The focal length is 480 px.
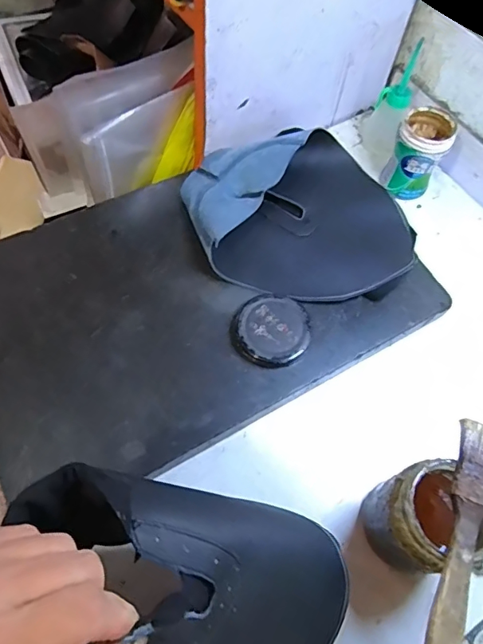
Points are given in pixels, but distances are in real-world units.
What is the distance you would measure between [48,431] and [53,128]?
34.4cm

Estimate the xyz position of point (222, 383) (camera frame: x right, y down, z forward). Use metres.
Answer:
(-0.015, 0.050, 0.391)

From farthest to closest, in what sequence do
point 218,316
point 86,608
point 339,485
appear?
point 218,316
point 339,485
point 86,608

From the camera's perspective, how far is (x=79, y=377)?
392 millimetres

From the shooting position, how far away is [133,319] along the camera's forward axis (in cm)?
41.7

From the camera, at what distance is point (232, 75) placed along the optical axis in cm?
43.8

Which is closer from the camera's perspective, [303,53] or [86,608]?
[86,608]

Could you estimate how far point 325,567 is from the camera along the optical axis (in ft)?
1.025

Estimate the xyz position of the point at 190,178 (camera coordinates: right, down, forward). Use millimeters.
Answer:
(-50, -141, 475)

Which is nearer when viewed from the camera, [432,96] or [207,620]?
[207,620]

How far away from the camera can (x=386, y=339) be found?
0.416 metres

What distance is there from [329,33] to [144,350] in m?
0.348

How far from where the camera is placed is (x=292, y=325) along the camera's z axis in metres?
0.407

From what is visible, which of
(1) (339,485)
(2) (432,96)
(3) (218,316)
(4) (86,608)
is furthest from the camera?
(2) (432,96)

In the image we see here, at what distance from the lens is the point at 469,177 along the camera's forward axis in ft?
1.754

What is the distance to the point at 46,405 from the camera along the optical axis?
381 millimetres

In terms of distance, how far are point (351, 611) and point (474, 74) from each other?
1.648 feet

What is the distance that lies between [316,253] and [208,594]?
298 mm

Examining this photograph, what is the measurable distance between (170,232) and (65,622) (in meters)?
0.354

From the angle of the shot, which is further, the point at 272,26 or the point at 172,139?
the point at 172,139

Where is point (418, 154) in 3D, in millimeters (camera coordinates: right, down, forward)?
(172, -163, 469)

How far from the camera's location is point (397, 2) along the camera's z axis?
476 mm

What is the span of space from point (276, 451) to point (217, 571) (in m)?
0.148
